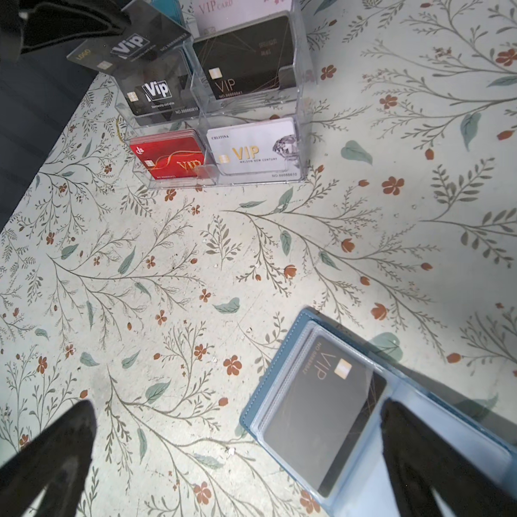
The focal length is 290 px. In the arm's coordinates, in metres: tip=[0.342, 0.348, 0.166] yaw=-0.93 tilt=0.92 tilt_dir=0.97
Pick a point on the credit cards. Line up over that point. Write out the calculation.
Credit cards: pixel (324, 402)
Where the gripper would land: (312, 393)
Error right in the picture ≈ 0.008 m
Error up in the picture ≈ -0.006 m
Picture right, in the arm's axes = (cos(yaw), sin(yaw)) = (cos(-0.93), sin(-0.93)) = (0.598, -0.802)
Picture up, in the arm's axes = (-sin(yaw), cos(yaw)) = (0.802, 0.598)
Move = error right × picture right + error up × picture up = 0.008 × (0.598, -0.802) + (-0.006) × (0.802, 0.598) = (0.000, -0.010) m
Goal = tip + move = (0.342, 0.348) + (0.000, -0.010) = (0.342, 0.338) m
Length of the move = √(0.000² + (-0.010)²) = 0.010 m
Already lined up (within 0.02 m)? 0.010 < 0.02, so yes
